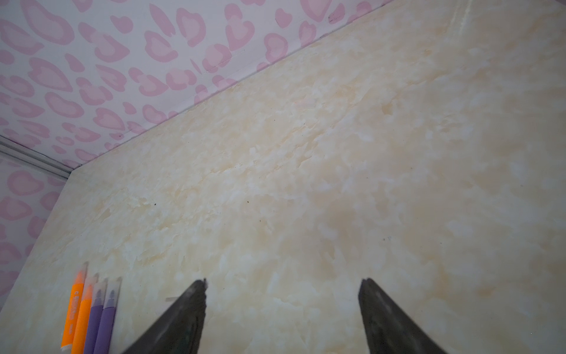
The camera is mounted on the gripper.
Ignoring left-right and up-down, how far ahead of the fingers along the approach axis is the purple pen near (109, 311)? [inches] About 4.8 in, forward only.
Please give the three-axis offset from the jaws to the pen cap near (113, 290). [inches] 11.1 in left, 8.5 in down and 6.0 in forward, gripper frame.
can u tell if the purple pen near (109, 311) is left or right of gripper I'm going with left.
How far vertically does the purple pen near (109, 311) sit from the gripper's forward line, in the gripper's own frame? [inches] That's 8.7 in down, gripper frame.
